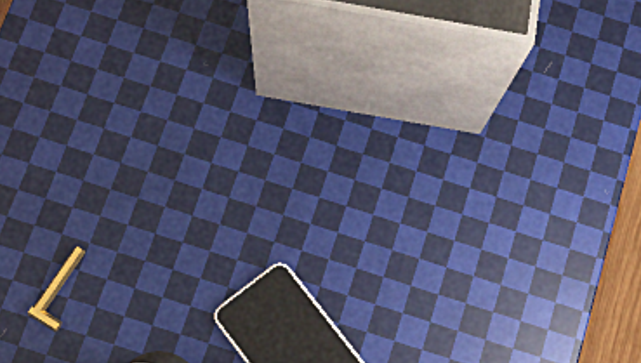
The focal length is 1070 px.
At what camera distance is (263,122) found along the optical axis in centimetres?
94.1

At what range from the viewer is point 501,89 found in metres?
0.826

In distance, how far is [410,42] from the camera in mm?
767

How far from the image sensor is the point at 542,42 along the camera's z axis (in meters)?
0.966

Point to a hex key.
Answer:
(52,290)

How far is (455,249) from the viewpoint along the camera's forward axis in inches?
36.17

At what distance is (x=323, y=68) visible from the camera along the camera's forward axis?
85.1cm

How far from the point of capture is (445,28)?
2.400 feet

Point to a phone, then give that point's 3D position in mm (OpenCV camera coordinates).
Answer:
(304,362), at (-13, 148, 885)
